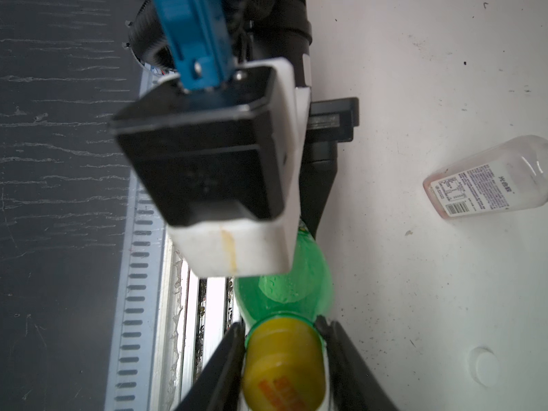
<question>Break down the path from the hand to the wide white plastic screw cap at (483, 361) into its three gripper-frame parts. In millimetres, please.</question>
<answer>261 mm right; 226 mm down; 126 mm forward</answer>
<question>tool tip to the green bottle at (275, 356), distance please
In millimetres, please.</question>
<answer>21 mm</answer>
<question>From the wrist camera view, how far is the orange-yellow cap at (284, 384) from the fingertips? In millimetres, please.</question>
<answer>22 mm</answer>
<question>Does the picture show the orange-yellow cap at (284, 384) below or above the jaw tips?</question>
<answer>below</answer>
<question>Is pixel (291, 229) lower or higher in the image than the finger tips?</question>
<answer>higher</answer>
